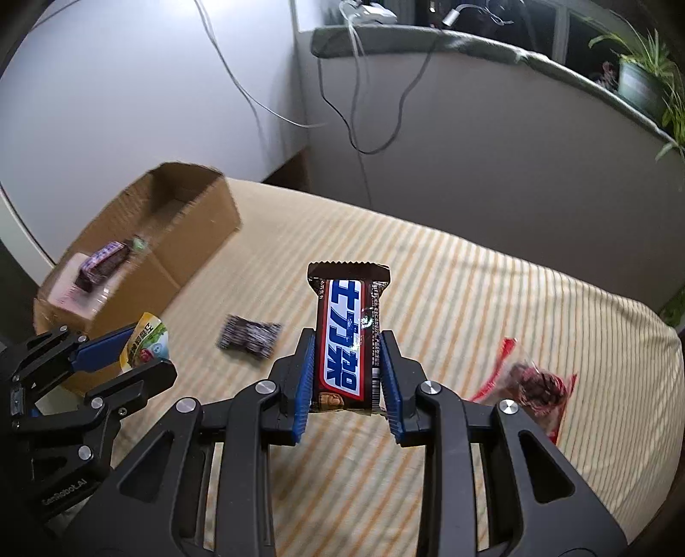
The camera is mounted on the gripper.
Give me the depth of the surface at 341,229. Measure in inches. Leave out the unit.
9.8

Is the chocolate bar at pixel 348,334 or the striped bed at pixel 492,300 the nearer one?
chocolate bar

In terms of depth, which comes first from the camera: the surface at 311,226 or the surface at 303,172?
surface at 311,226

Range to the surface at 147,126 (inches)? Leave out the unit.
10.5

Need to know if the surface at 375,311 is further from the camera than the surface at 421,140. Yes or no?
No.

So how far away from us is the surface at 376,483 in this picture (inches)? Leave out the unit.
4.7

